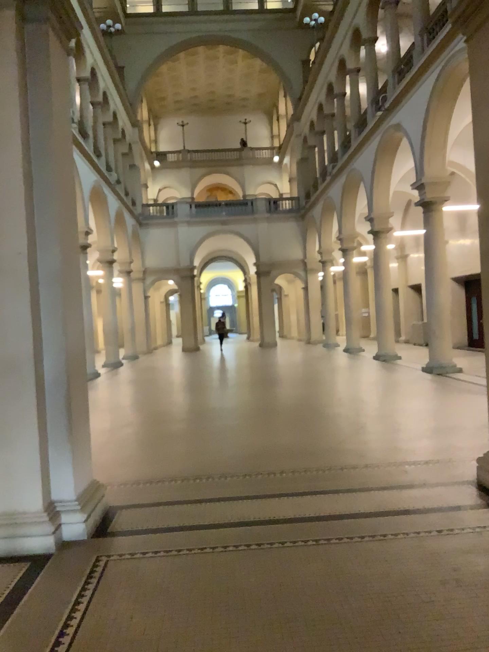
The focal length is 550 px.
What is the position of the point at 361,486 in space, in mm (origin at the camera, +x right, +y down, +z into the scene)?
(1061, 1503, 4895)

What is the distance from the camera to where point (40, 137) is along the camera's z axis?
4.07 metres

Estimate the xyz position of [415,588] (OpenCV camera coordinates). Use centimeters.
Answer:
(97, 152, 307)

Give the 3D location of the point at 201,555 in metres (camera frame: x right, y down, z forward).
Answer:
(-0.28, 1.57, 3.62)

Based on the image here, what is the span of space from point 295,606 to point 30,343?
254 centimetres

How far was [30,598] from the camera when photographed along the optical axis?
10.3ft

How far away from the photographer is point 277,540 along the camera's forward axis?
3.80m

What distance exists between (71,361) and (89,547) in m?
1.36

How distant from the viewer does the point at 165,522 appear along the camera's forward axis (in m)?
4.23

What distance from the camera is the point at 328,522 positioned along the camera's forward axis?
4082mm

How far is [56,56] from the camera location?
4250 millimetres

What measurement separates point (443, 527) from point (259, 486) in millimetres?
1678

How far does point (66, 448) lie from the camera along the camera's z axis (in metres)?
4.25

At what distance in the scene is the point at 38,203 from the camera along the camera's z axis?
4.05 m

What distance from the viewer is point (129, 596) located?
124 inches

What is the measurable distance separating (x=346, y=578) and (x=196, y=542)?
1121 millimetres
